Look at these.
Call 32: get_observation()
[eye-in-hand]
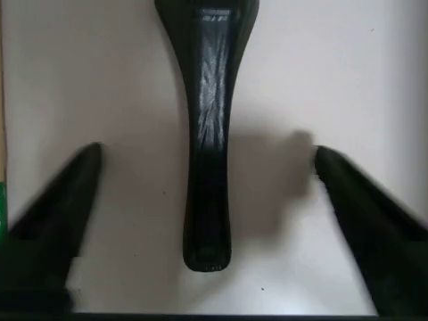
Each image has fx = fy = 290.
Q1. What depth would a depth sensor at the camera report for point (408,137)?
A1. 6.0 inches

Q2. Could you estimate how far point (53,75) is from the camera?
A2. 5.2 inches

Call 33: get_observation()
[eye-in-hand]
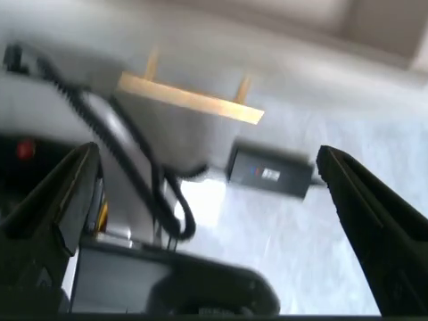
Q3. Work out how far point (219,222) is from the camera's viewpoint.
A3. 33.6 inches

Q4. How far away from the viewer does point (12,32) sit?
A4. 26.5 inches

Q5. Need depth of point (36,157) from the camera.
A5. 18.9 inches

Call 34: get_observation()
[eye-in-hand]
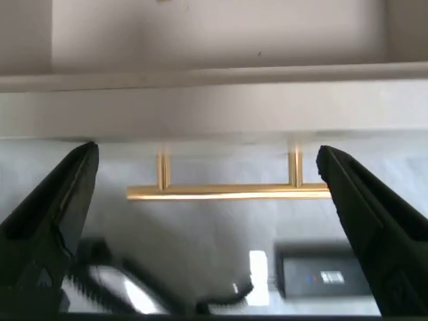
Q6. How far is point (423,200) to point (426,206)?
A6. 0.7 inches

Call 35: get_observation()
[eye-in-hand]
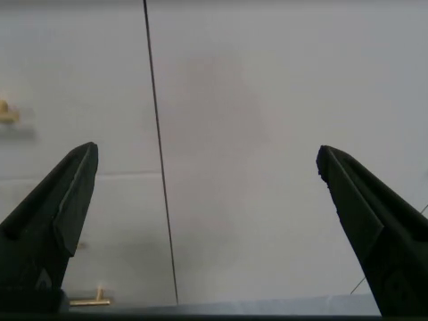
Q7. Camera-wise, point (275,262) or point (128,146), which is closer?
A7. Point (128,146)

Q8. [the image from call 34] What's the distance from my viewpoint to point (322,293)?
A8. 26.8 inches

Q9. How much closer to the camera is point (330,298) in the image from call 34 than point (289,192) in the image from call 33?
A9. 5.9 inches

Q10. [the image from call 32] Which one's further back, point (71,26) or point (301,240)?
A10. Point (301,240)

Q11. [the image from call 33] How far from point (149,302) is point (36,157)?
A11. 13.0 inches

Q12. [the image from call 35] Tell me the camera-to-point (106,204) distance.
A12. 15.3 inches

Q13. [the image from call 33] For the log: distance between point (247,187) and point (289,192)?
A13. 4.6 inches

